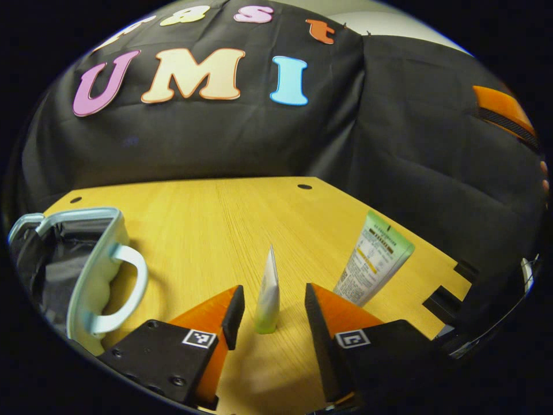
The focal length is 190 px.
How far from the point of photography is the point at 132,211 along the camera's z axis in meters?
0.346

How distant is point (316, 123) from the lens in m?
0.654

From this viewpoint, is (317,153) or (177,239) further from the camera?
(317,153)

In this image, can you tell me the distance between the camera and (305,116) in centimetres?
62.3

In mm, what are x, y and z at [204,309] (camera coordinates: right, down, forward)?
(-46, 74, 95)

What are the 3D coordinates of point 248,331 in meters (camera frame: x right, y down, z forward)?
(-0.029, 0.145, 0.148)

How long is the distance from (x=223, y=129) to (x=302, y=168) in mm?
356

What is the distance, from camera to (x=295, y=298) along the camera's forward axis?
0.203 m

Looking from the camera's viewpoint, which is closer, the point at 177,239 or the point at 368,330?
the point at 368,330

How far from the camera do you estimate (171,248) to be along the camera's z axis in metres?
0.258

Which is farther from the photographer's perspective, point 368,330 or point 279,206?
point 279,206

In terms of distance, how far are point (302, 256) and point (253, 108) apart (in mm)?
559

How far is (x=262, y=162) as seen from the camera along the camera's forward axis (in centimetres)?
65.4

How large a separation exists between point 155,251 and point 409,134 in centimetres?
100.4

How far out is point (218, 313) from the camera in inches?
3.63

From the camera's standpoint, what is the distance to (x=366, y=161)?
2.353 feet

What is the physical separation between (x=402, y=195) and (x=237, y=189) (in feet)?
2.349

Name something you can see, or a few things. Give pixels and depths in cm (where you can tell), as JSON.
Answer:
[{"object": "larger tube", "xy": [374, 259]}, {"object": "table", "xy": [208, 219], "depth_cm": 36.0}, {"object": "small white tube", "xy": [268, 291]}, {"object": "suitcase", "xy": [75, 259]}, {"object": "black cloth wall", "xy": [427, 150], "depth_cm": 64.4}]
